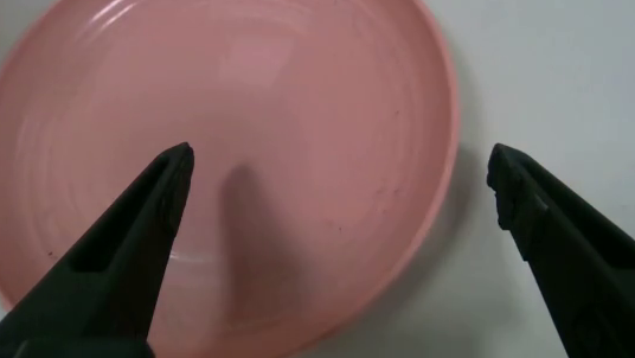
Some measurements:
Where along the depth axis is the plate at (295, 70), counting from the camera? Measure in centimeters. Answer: Around 14.6 cm.
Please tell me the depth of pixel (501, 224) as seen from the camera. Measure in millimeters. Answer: Looks like 110 mm.
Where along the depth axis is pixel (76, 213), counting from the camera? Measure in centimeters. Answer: About 13.9 cm.
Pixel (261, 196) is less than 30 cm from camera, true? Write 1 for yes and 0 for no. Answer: 1
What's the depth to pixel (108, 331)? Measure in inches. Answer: That's 2.8 in.
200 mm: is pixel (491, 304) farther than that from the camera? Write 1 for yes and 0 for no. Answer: 0
